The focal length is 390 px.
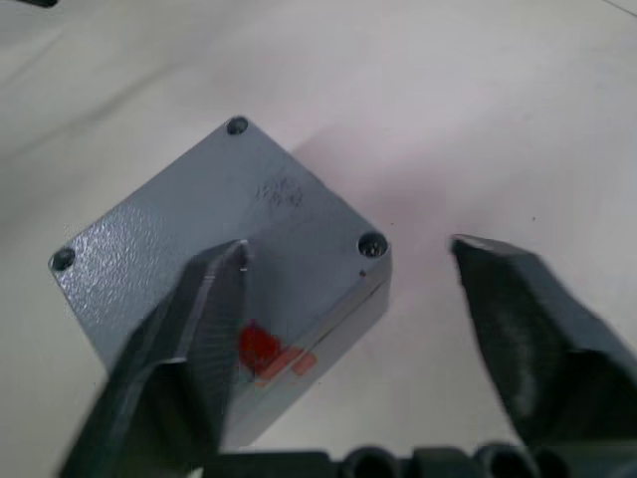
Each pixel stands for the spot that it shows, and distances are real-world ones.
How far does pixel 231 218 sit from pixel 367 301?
0.047 m

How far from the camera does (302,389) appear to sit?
127mm

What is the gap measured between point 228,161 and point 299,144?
63 millimetres

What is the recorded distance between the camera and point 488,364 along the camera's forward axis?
0.283 feet

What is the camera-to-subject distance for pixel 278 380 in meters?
0.108

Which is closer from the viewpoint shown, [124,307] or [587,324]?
[587,324]

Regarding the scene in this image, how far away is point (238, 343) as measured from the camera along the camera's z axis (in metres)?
0.095

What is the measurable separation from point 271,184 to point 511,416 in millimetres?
85

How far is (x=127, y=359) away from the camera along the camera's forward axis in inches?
2.47

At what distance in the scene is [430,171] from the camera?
0.162 m

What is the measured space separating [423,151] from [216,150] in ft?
0.290

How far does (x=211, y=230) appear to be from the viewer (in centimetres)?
11.4

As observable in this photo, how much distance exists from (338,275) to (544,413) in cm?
5.2

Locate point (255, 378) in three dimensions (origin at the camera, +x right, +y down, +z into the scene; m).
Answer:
(-0.016, 0.035, 0.096)

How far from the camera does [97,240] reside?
0.387 ft

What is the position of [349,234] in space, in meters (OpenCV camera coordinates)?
(0.008, 0.000, 0.106)

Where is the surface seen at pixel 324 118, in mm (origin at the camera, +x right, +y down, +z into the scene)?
(3, -56, 187)

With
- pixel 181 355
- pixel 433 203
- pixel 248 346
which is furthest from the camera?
pixel 433 203

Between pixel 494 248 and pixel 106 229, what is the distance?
0.360 feet

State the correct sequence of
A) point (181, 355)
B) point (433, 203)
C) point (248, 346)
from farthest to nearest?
point (433, 203) → point (248, 346) → point (181, 355)

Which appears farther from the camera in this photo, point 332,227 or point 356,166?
point 356,166

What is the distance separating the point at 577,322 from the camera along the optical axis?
0.064 m
